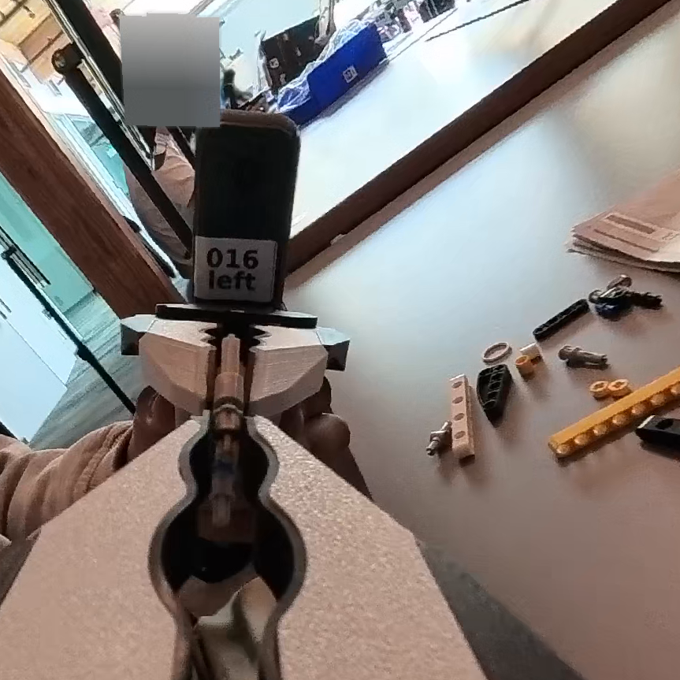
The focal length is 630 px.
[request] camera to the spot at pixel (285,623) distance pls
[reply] 75 millimetres.
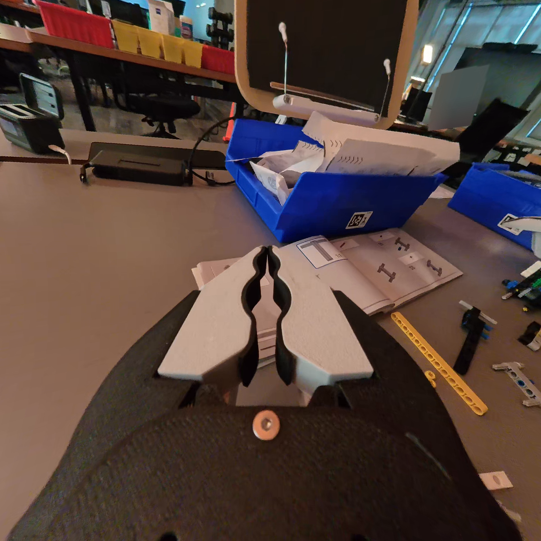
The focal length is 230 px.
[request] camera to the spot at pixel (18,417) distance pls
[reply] 132 millimetres.
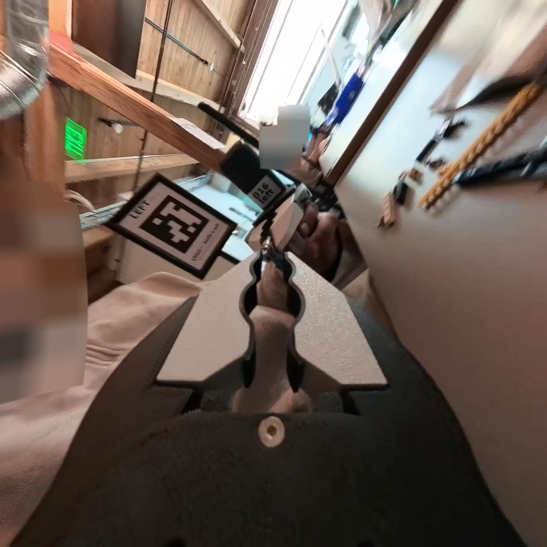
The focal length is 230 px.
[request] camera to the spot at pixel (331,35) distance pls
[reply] 4476 millimetres.
